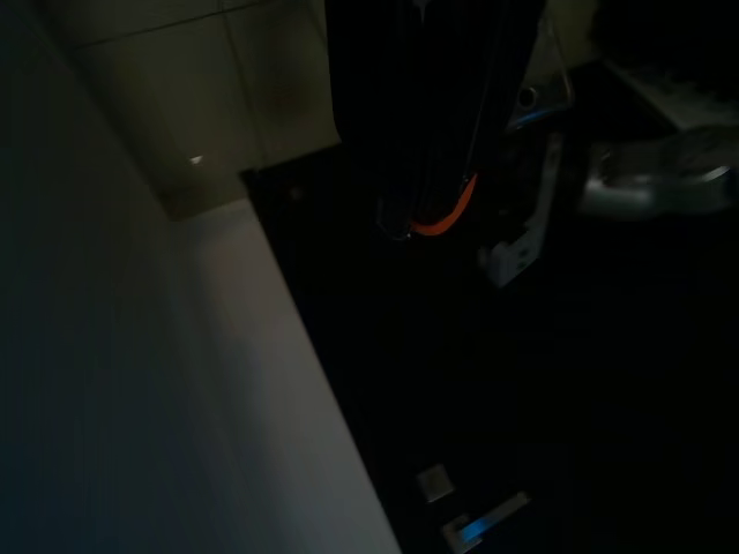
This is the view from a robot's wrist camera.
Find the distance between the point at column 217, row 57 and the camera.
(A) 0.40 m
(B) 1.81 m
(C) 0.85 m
C
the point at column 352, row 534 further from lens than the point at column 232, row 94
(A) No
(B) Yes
A
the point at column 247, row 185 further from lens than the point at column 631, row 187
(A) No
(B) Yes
B
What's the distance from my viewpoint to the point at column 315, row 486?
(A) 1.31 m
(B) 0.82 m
B
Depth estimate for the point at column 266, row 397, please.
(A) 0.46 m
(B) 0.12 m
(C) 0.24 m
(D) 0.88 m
D
